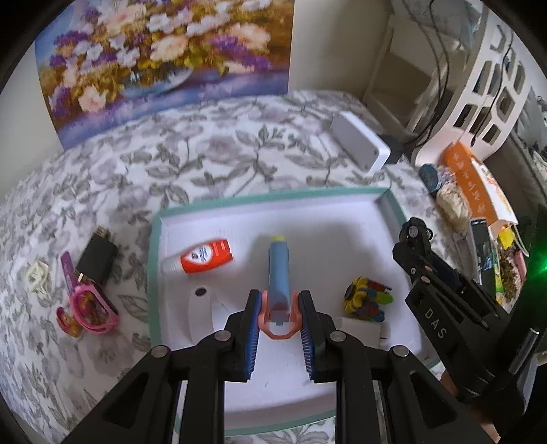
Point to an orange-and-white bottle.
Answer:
[200,256]

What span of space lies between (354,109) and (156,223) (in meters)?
0.466

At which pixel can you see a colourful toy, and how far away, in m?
[366,299], 0.176 m

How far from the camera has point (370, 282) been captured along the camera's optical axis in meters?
0.186

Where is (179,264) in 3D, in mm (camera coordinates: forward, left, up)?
(192, 96, -23)

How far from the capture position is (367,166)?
0.287m

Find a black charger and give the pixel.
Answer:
[96, 261]

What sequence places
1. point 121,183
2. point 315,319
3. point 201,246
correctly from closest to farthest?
1. point 315,319
2. point 201,246
3. point 121,183

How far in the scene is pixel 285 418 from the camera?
0.152 m

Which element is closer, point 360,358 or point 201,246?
point 360,358

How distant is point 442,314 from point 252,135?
1.105 ft

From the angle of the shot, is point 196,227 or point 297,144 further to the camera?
point 297,144

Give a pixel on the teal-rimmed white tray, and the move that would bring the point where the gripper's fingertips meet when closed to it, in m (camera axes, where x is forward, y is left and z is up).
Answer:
(156, 239), offset (0.067, 0.129, 0.036)

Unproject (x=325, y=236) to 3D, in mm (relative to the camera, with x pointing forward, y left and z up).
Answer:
(240, -57, 5)

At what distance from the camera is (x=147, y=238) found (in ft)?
0.728

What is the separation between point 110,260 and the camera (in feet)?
0.615

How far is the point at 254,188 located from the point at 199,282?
13.6cm

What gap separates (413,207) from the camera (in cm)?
28.1

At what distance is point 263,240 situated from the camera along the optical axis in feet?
0.757

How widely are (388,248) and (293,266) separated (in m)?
0.128

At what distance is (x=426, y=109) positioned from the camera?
0.980 ft
